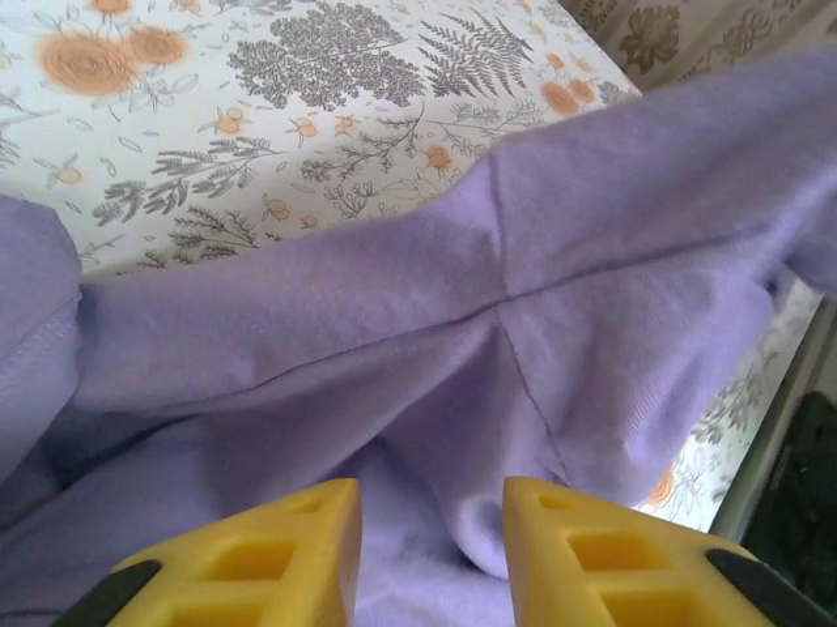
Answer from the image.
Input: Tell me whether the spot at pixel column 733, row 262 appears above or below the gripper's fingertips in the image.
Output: above
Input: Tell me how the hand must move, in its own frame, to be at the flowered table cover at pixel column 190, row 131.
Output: left by 13.4 centimeters, up by 4.0 centimeters and forward by 23.3 centimeters
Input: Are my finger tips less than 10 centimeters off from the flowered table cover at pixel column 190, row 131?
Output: no
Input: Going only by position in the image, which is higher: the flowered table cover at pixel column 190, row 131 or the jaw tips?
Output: the flowered table cover at pixel column 190, row 131
